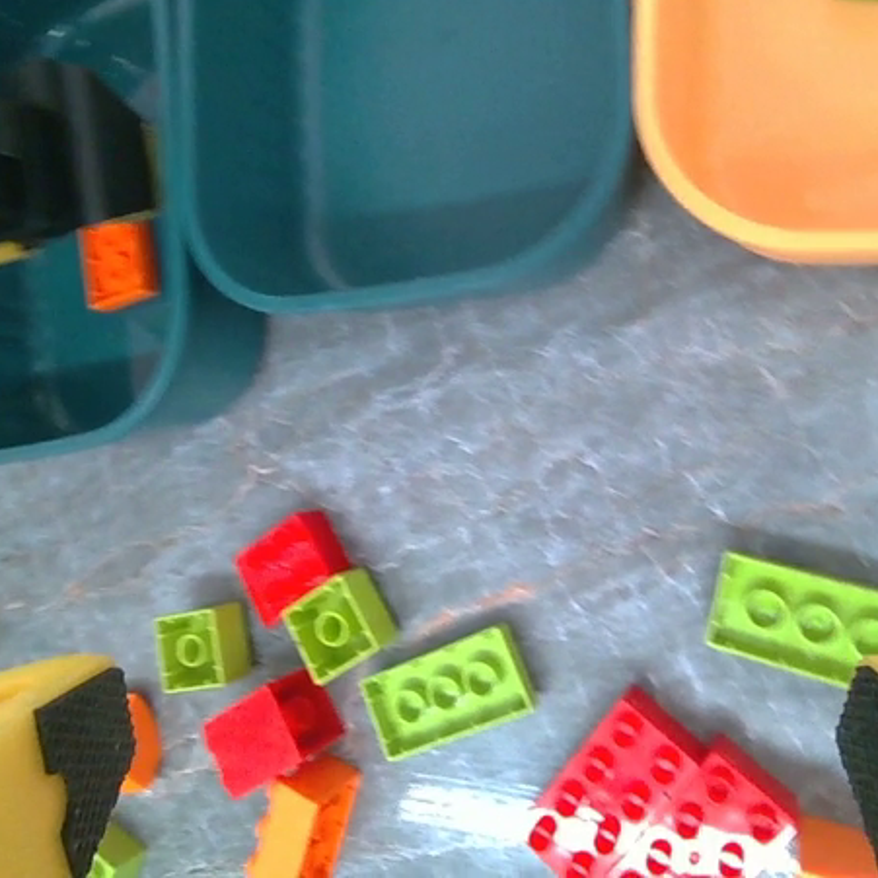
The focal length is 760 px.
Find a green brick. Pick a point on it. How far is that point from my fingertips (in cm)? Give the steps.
Where the fingertips would meet: at (484, 690), depth ≈ 9.3 cm
Green brick: at (448, 688), depth ≈ 28.9 cm
Forward = object depth − fingertip depth = 28.9 − 9.3 = 19.6 cm
Right of the fingertips ≈ -1.3 cm
Down from the fingertips ≈ 7.3 cm
Distance = √(forward² + right² + down²) = √(19.6² + (-1.3)² + 7.3²) = 21.0 cm
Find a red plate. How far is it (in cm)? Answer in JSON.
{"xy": [647, 791], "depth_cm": 24.8}
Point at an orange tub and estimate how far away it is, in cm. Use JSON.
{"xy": [863, 141], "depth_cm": 24.9}
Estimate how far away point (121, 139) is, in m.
0.284
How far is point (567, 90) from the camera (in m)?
0.289
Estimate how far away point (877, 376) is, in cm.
24.7
